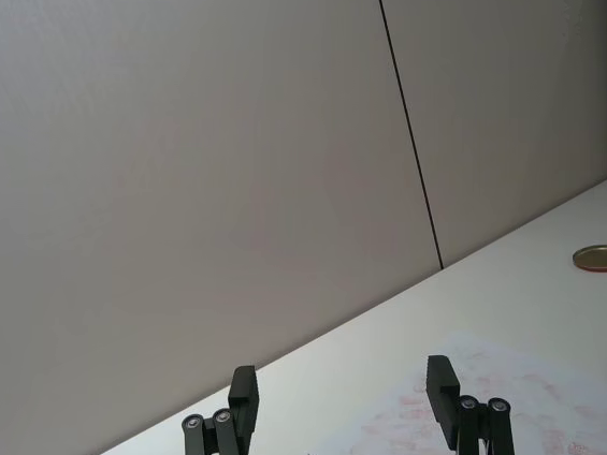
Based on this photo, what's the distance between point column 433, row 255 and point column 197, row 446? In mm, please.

499 millimetres

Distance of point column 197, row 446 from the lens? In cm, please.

15.0 centimetres

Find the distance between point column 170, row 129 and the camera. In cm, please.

42.6 centimetres

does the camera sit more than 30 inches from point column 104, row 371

no

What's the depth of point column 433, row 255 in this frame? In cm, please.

59.4 centimetres

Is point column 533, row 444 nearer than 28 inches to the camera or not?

yes

